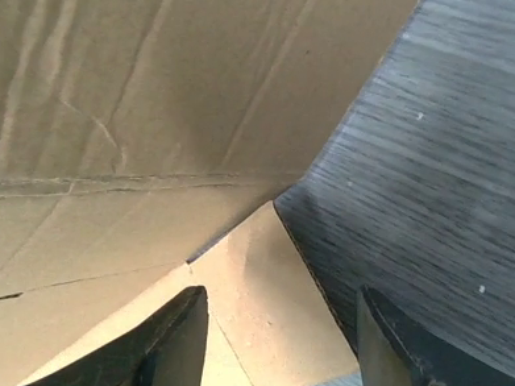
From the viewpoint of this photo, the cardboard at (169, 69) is 3.2 inches away.
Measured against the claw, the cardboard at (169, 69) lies left.
